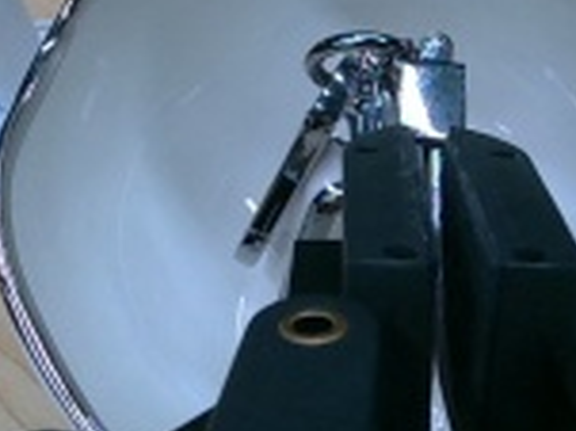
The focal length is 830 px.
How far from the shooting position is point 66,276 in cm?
16.0

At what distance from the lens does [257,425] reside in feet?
0.202

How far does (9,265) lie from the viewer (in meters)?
0.143

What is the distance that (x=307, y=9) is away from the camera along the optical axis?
7.24 inches

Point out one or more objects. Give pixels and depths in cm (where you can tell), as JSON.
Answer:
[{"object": "clasp", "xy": [345, 97]}, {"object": "shiny metal bowl", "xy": [9, 211], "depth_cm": 14.8}]

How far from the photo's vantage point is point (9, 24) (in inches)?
9.21

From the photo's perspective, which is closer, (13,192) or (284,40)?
(13,192)

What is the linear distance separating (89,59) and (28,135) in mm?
22

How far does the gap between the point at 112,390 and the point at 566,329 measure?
0.100m

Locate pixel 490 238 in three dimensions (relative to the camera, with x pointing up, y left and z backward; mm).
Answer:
(-2, -20, -81)

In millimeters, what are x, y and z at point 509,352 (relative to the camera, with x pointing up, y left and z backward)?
(-13, -21, -78)

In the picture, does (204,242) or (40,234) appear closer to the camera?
(40,234)

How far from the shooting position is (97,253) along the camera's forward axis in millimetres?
176

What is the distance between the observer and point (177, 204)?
0.664ft

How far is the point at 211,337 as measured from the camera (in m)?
0.190

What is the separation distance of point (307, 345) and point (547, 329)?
24mm

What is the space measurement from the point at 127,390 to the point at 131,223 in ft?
0.158
